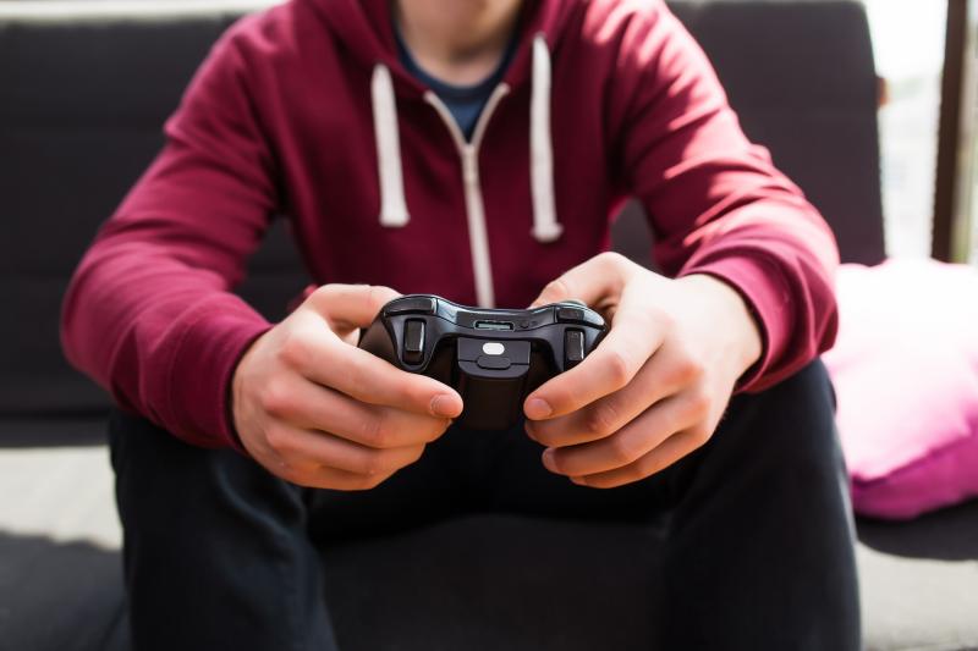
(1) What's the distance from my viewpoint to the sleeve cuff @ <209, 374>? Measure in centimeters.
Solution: Somewhere near 85.6cm.
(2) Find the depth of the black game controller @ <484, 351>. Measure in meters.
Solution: Around 0.743m.
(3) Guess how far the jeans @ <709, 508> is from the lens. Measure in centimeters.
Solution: Somewhere near 95.8cm.
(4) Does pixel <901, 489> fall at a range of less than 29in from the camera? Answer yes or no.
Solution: No
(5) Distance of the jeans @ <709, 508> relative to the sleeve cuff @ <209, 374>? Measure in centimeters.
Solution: 37.8cm or so.
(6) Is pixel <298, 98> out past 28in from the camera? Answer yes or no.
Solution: Yes
